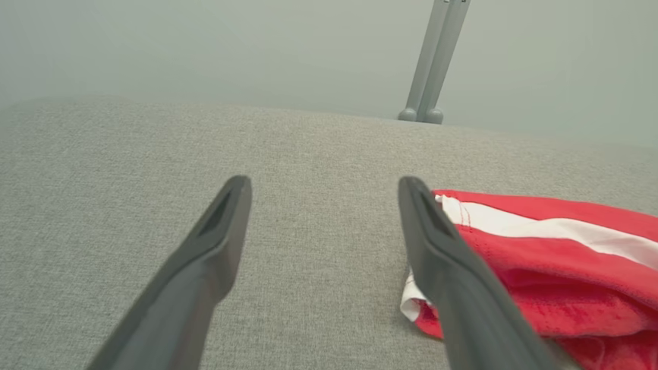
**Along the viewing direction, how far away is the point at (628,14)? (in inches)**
27.6

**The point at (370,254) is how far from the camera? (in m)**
0.260

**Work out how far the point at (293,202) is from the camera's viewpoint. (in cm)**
29.1

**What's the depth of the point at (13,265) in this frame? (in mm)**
214

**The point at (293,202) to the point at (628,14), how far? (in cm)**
80.9

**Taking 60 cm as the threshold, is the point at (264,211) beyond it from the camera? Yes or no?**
No.

